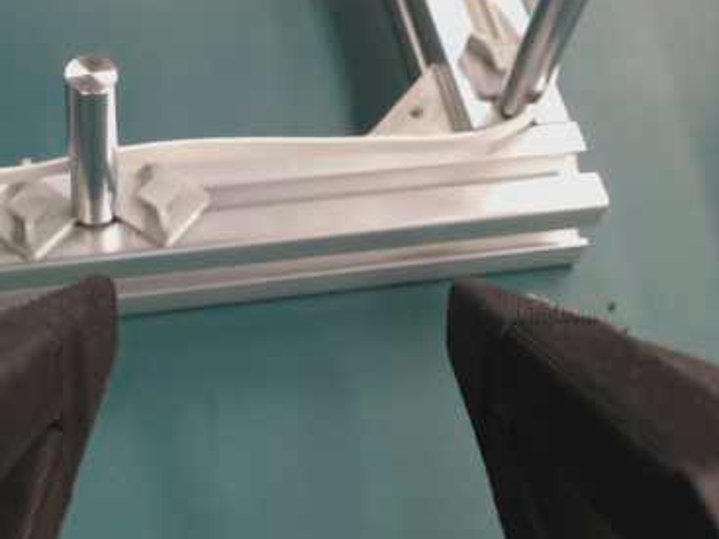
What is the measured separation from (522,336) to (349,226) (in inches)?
7.83

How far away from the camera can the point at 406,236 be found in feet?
1.11

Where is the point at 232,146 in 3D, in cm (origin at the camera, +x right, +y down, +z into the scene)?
(-3.4, -3.3, 33.0)

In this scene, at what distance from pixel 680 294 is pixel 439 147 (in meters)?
0.08

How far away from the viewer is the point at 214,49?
0.39 meters

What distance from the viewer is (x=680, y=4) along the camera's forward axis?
0.44 metres

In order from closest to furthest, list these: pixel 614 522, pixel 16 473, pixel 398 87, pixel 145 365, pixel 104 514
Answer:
pixel 614 522 < pixel 16 473 < pixel 104 514 < pixel 145 365 < pixel 398 87

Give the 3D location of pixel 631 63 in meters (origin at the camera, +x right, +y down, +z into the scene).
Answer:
(0.089, -0.068, 0.419)

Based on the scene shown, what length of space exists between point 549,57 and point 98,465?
0.525 ft

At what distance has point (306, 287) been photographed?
34.2 cm

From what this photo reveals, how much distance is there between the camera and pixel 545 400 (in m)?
0.12

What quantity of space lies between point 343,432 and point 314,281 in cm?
4.3

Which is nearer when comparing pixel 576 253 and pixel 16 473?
pixel 16 473

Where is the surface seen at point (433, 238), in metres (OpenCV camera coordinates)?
(0.020, -0.009, 0.342)

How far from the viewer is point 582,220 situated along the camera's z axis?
0.35m

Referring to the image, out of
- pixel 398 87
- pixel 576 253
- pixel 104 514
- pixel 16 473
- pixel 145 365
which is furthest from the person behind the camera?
pixel 398 87

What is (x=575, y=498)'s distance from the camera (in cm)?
13.6

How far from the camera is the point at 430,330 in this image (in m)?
0.35

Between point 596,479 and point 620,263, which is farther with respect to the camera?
point 620,263

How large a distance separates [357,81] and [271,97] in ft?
0.10

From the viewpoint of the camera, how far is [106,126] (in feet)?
0.93

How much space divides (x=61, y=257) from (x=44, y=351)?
0.18 m

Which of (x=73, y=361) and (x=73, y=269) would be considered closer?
(x=73, y=361)
